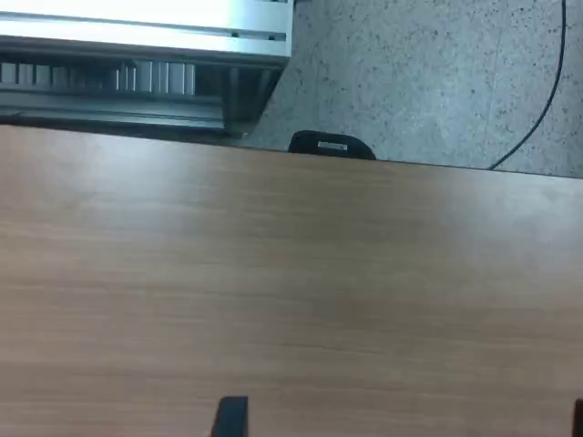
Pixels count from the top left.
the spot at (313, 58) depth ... 1.20 metres
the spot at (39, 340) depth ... 0.50 metres
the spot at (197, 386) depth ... 0.52 metres
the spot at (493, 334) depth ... 0.55 metres
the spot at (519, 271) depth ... 0.55 metres
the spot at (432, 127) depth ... 1.24 metres
